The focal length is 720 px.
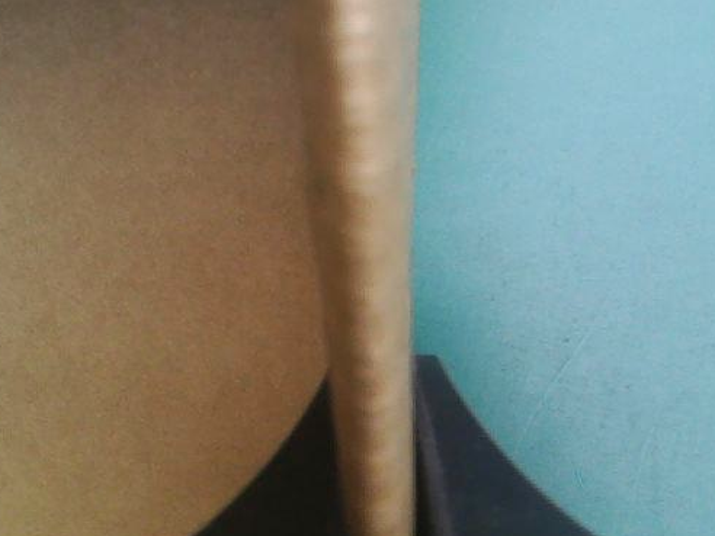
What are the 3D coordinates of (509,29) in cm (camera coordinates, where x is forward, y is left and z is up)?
(37.2, -8.0, 12.6)

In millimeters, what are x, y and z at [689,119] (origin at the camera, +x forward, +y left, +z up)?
(343, -161, 72)

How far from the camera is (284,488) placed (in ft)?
0.273

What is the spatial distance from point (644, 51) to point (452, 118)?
102 millimetres

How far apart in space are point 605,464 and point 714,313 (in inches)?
3.26

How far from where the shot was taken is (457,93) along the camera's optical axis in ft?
1.208

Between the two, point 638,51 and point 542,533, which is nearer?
point 542,533

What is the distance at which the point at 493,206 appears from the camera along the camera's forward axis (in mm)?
349

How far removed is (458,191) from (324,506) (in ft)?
0.946

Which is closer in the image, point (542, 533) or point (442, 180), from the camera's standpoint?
point (542, 533)

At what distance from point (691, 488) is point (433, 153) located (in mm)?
189

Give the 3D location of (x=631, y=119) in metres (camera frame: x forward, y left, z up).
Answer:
(0.348, -0.135, 0.073)

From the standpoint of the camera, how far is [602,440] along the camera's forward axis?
31.5cm

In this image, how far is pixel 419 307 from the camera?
1.118 feet

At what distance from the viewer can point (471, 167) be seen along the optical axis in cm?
35.6

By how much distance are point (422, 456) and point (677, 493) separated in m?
0.260

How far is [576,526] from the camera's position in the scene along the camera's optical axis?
2.88 inches

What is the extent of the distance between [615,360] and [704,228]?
0.246ft

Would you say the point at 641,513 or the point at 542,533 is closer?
the point at 542,533

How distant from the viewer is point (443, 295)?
34.2 centimetres

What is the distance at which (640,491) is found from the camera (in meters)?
0.307
